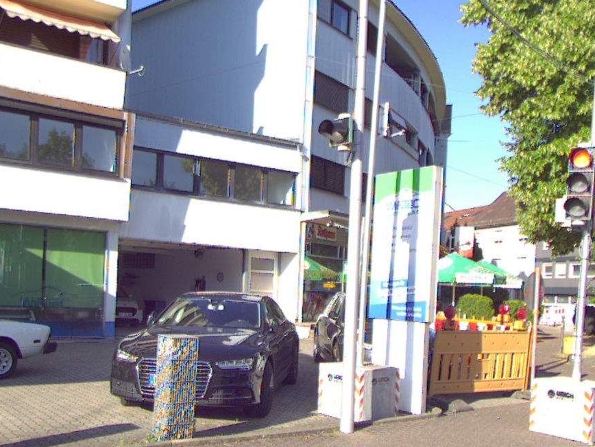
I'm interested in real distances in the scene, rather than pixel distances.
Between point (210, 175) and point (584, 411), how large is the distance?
18.0 m

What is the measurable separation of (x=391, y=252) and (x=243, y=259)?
491 inches

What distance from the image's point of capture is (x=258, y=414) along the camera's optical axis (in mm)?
7749

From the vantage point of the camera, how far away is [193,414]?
7.55 meters

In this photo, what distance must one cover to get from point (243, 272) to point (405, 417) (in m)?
13.4

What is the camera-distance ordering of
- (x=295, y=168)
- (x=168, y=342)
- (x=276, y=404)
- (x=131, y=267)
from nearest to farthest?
(x=168, y=342), (x=276, y=404), (x=295, y=168), (x=131, y=267)

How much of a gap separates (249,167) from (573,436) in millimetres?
16624

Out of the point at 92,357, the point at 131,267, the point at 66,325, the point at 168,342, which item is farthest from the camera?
the point at 131,267

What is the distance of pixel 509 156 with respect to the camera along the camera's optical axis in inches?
716

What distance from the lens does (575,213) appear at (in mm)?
8224

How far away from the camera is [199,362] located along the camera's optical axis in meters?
7.45

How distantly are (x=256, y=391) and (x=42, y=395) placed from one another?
114 inches

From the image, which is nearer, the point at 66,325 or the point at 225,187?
the point at 66,325

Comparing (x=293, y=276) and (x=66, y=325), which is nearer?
(x=66, y=325)

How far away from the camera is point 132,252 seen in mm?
26626

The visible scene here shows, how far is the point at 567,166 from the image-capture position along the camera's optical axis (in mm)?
8244

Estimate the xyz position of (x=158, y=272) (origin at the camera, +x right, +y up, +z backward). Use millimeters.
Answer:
(-5395, -1801, -25581)

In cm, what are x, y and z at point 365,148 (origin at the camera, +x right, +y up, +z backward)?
(81, 87, -863)

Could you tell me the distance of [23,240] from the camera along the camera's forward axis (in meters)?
16.5

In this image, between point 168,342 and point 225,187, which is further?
point 225,187

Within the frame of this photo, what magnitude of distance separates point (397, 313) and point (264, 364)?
6.49 feet

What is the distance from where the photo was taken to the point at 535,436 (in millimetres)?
7624

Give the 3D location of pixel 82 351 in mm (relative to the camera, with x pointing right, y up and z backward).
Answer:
(-4476, -2538, -13491)
